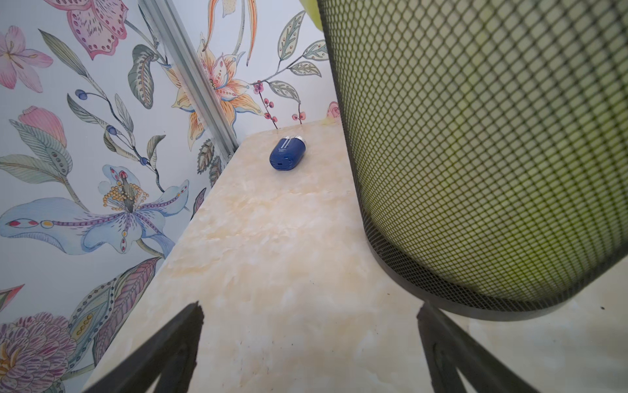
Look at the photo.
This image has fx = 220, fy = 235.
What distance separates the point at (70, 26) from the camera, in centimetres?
28.6
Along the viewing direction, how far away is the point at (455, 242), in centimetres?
14.3
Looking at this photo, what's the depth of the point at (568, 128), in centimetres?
7.8
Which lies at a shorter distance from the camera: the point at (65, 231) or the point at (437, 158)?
point at (437, 158)
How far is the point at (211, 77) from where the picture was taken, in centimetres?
48.5
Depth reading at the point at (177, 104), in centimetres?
43.8
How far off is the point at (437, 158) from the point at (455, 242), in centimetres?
6.2
